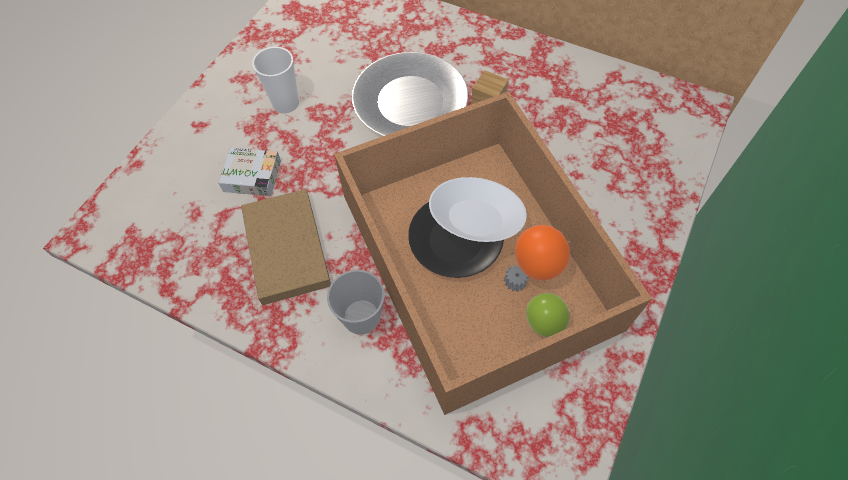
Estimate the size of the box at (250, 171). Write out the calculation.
Real span ~ 9.1 cm
Opposite edges: (223, 169), (276, 174)
Apparent span = sqrt((276 - 223)**2 + (174 - 169)**2) = 53 px
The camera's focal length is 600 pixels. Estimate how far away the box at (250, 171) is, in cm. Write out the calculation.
Depth = focal length * real span / apparent span = 600 * 9.1 / 53 = 103.0 cm
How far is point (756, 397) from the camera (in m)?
0.64
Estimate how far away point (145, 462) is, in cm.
155.9
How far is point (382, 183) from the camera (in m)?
1.02
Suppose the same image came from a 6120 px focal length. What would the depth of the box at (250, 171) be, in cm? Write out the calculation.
Depth = focal length * real span / apparent span = 6120 * 9.1 / 53 = 1050.8 cm
